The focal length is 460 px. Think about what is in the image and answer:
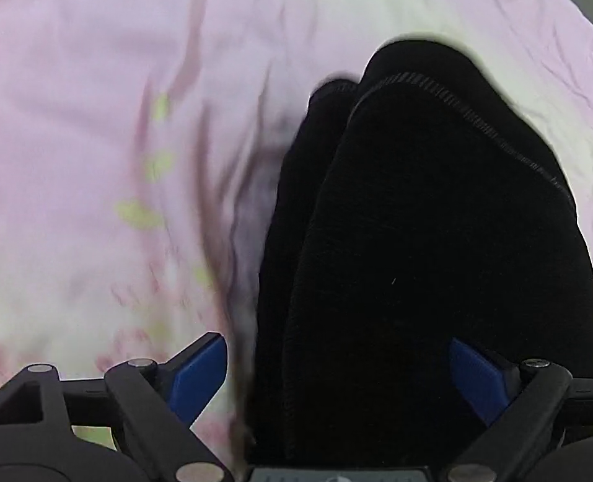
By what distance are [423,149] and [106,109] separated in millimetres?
161

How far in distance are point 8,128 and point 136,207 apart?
0.255ft

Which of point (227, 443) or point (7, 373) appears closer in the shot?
point (7, 373)

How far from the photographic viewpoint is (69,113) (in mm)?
207

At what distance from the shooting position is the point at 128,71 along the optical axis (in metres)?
0.233

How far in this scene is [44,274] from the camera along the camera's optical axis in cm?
17.5

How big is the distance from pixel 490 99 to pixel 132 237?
0.176 meters

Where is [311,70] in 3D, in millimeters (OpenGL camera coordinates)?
(10, 128, -326)

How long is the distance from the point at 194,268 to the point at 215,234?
0.092 ft

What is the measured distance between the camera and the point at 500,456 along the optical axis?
0.203 ft

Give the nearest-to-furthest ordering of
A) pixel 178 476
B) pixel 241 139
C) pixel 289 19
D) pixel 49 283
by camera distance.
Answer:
1. pixel 178 476
2. pixel 49 283
3. pixel 241 139
4. pixel 289 19

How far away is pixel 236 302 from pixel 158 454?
162 millimetres

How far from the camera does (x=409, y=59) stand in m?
0.182

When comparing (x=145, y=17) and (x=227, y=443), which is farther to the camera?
(x=145, y=17)

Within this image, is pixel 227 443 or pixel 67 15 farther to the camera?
pixel 67 15

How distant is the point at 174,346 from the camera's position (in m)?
0.194

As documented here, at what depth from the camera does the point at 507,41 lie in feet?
2.113

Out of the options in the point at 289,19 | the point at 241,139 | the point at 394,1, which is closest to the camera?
the point at 241,139

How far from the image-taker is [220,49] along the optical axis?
27.8 centimetres

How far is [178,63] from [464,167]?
17.6cm

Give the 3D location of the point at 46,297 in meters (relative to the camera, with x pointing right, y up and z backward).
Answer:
(-0.106, -0.024, -0.172)

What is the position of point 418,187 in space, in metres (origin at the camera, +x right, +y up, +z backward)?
(0.047, 0.021, -0.172)

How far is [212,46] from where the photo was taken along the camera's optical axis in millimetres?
275
